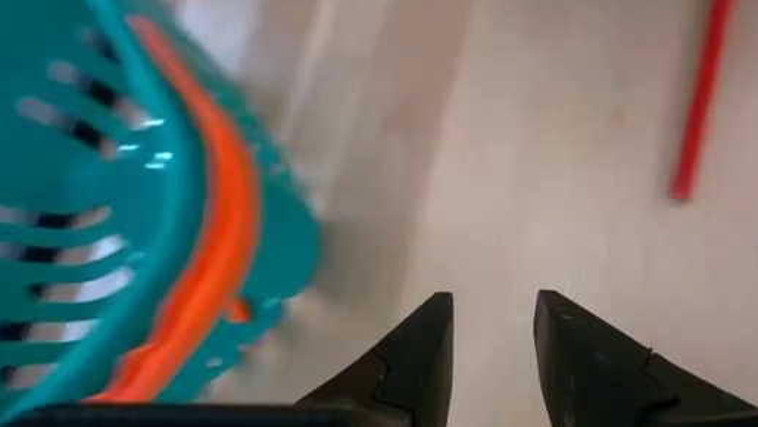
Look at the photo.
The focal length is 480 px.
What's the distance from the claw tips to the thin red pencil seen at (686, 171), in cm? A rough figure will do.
Roughly 11 cm.
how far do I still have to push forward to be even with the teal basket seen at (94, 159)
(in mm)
Roughly 185 mm ahead of the tips.
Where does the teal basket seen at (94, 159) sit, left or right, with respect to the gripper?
Easy: left.
